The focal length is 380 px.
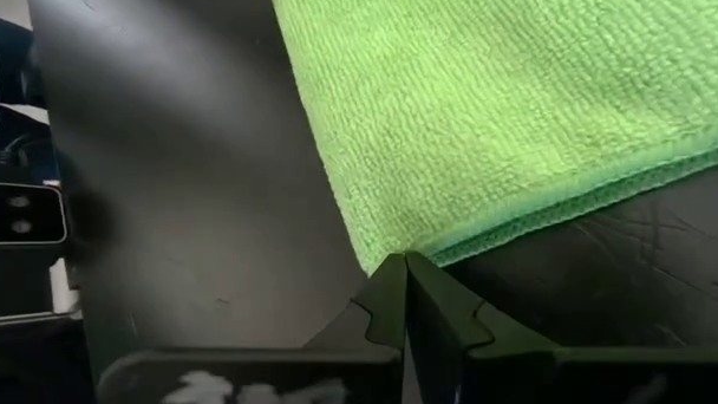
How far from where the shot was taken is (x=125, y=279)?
213mm

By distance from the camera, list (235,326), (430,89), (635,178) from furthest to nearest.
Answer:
(235,326), (430,89), (635,178)

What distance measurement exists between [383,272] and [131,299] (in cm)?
17.9

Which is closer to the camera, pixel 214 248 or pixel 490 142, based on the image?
pixel 490 142

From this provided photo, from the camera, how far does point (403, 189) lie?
0.379 ft

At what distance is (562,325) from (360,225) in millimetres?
63

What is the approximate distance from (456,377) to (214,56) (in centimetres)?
19.1

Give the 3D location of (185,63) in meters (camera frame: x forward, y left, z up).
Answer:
(0.208, 0.093, 0.075)

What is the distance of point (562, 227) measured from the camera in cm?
10.2

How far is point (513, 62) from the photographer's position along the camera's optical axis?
0.109 meters

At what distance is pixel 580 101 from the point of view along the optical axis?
0.098 meters

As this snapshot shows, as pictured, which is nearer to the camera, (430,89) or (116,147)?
(430,89)

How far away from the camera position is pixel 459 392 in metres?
0.060

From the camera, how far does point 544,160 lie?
3.89 inches

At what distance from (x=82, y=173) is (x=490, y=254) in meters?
0.268

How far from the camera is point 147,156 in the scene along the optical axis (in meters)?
0.216

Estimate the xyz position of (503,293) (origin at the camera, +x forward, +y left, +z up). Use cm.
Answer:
(10.8, -4.1, -2.6)

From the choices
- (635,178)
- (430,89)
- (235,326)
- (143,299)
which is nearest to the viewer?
(635,178)

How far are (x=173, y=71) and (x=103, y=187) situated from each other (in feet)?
0.288

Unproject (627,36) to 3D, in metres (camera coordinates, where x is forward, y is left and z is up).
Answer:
(0.093, -0.067, 0.041)

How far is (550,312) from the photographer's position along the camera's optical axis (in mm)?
101

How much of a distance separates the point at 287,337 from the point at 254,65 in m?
0.121

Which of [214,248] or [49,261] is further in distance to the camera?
[49,261]
